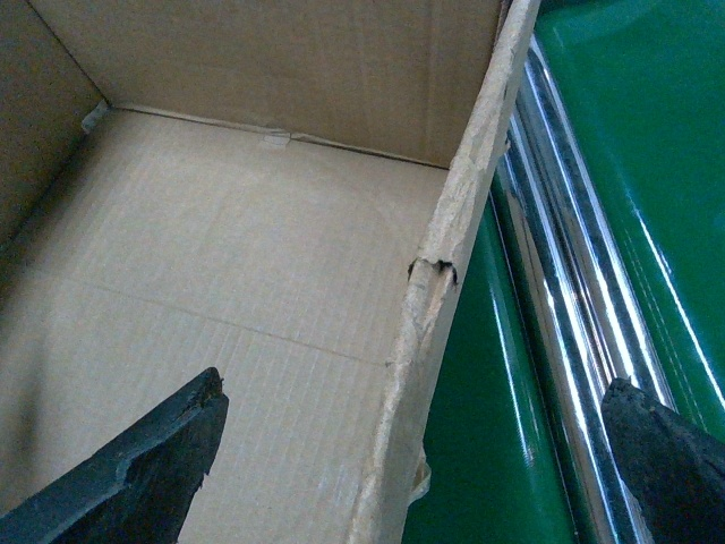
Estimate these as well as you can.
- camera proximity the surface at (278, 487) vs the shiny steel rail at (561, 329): the surface at (278, 487)
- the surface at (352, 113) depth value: 11.8 inches
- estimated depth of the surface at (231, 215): 12.6 inches
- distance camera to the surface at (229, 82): 12.1 inches
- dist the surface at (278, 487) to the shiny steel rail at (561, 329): 7.8 inches
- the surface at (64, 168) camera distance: 13.7 inches
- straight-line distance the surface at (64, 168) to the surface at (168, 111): 3.5 inches
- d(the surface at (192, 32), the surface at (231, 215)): 4.5 inches
